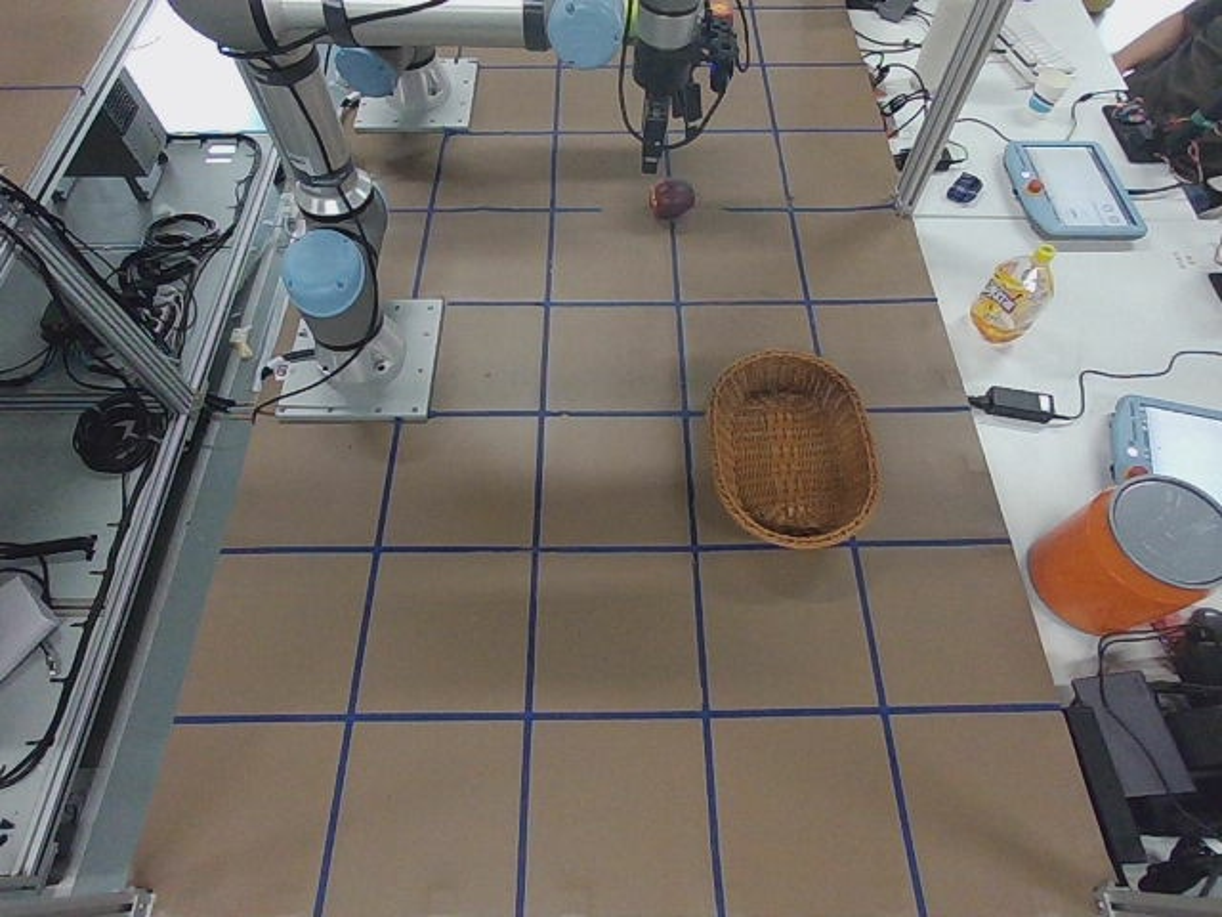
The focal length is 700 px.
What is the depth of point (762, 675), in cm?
97.2
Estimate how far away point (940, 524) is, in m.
1.078
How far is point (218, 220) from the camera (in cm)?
231.9
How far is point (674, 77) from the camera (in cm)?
89.6
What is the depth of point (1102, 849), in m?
0.864
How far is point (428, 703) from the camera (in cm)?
95.4
